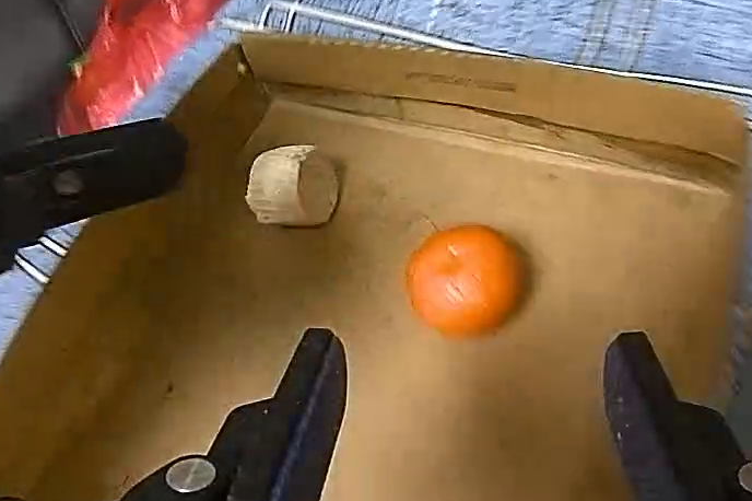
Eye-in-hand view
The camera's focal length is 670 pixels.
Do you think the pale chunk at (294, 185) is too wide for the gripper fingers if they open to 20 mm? Yes.
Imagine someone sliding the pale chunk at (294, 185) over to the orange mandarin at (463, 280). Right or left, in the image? right
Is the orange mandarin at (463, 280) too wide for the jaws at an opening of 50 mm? No.
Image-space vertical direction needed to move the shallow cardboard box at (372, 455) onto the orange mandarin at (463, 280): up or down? up
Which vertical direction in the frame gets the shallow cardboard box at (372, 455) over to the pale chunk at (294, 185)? up
